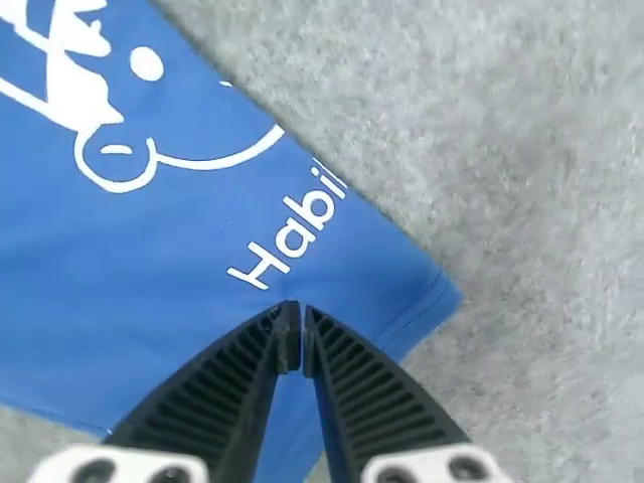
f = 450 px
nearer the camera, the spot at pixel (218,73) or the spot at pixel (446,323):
spot at pixel (218,73)
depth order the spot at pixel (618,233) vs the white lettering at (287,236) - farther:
spot at pixel (618,233)
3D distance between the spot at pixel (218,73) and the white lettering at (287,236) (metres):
0.070
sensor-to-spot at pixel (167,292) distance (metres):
0.190
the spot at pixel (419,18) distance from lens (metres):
0.190
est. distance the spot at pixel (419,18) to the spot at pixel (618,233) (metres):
0.153
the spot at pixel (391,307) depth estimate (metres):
0.214
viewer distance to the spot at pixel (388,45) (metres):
0.189
